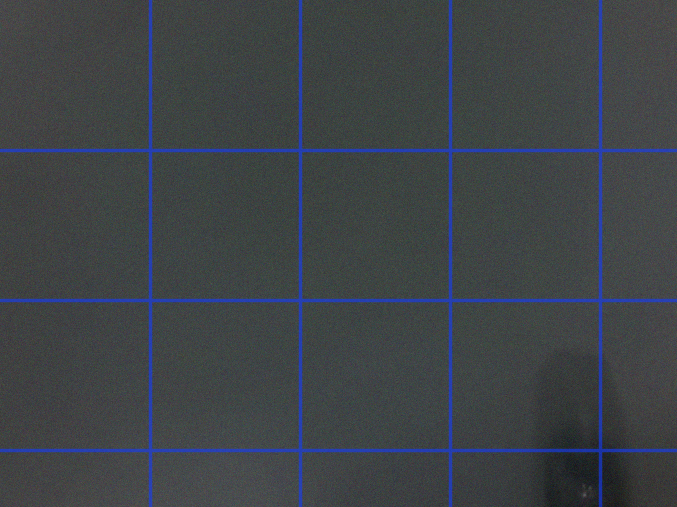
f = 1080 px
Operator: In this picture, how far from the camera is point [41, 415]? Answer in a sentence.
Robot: The camera's distance to point [41, 415] comes out to 21.4 centimeters.
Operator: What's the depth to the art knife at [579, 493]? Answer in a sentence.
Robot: The art knife at [579, 493] is at a depth of 19.7 centimeters.
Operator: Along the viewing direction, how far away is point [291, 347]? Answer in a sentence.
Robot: The range from the camera to point [291, 347] is 21.0 centimeters.
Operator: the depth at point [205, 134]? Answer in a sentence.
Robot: From the lens, point [205, 134] is about 22.1 centimeters away.
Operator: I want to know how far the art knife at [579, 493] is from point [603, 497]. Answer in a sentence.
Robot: distance from the art knife at [579, 493] to point [603, 497] is roughly 0.4 centimeters
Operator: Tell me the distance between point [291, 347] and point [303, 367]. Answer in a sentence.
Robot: The 3D distance between point [291, 347] and point [303, 367] comes to 0.5 centimeters.
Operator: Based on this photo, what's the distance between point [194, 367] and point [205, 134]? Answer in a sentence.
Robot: The segment joining point [194, 367] and point [205, 134] has a length of 4.8 centimeters.
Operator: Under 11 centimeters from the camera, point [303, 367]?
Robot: no
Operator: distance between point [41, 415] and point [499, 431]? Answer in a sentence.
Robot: Point [499, 431] lies at a distance from point [41, 415] of about 8.9 centimeters.
